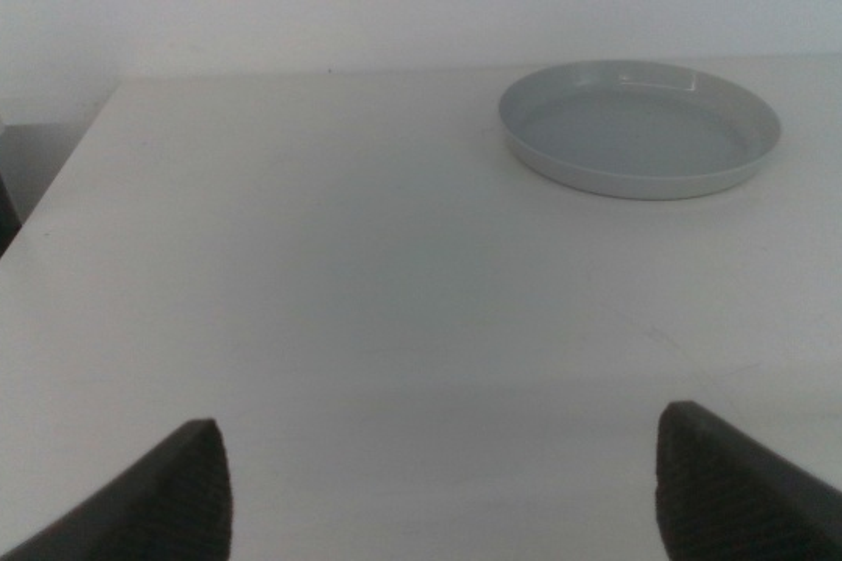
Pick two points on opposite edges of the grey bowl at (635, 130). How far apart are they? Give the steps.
Real span ≈ 17.6 cm
Edges: (507, 130), (780, 130)
Span in pixels = 780 - 507 = 273 px
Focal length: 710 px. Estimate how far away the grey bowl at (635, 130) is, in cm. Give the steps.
Distance from the camera = focal length · real span / span in pixels = 710 · 17.6 / 273 = 45.8 cm
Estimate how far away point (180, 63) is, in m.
0.582
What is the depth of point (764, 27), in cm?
60.5
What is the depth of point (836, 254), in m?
0.377
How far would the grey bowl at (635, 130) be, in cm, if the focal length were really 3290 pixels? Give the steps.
Distance from the camera = focal length · real span / span in pixels = 3290 · 17.6 / 273 = 212.1 cm
